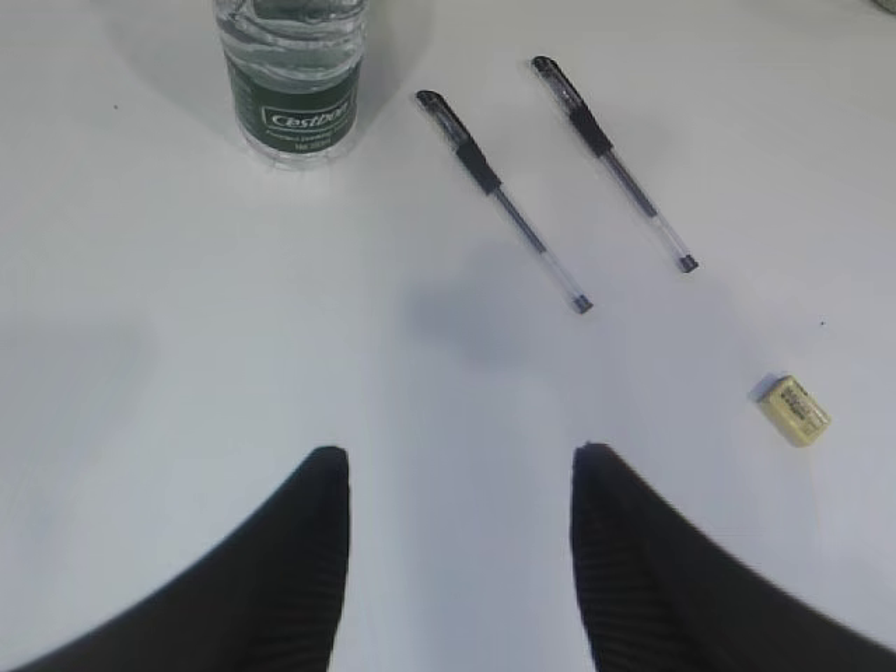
[request] Which side edge of the image does the yellow eraser fail to be nearer to than the bottle at <294, 52>, right or left?
[reply] left
[request] Before grasping, the arm should get the yellow eraser into the image centre. Should the camera yaw right or left?
[reply] right
[request] To get the bottle at <294, 52> centred in the shot as soon as possible, should the camera turn right or left?
[reply] left
